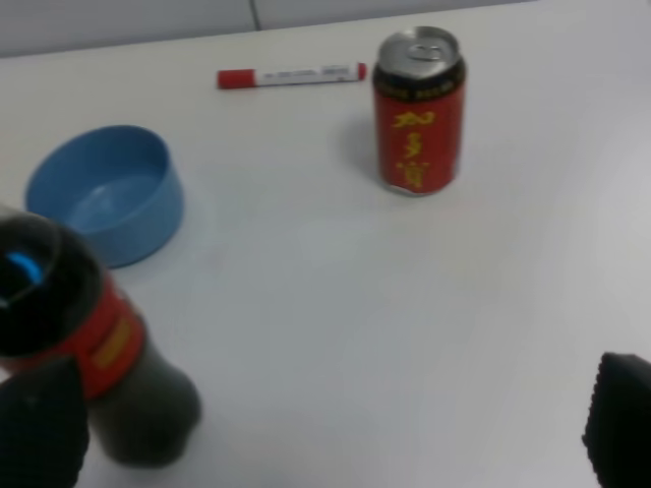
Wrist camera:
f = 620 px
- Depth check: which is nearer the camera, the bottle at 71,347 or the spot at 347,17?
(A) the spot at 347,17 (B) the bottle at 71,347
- (B) the bottle at 71,347
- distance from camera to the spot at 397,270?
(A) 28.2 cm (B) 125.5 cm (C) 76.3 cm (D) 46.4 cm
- (D) 46.4 cm
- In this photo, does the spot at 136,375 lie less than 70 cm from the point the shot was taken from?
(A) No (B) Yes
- (B) Yes
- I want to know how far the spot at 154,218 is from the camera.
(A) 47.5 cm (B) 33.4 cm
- (A) 47.5 cm
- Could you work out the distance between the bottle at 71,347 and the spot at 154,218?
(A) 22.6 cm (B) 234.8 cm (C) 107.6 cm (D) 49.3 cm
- (A) 22.6 cm
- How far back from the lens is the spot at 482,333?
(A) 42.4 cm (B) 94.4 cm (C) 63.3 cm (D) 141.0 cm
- (A) 42.4 cm
